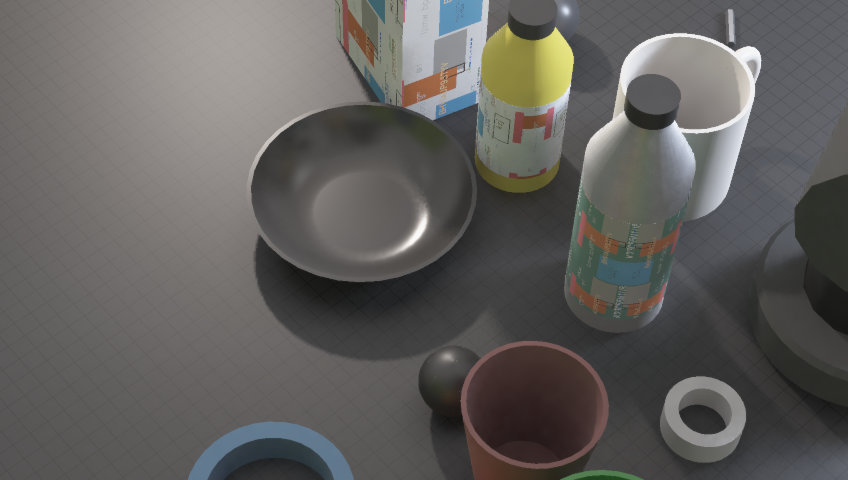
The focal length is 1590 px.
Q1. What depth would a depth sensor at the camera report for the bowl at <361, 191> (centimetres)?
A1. 106.5 cm

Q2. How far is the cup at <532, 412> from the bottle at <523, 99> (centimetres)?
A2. 20.0 cm

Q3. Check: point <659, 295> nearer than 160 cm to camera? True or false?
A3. True

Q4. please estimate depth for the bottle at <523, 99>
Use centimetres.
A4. 99.7 cm

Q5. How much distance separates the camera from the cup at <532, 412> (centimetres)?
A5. 93.4 cm

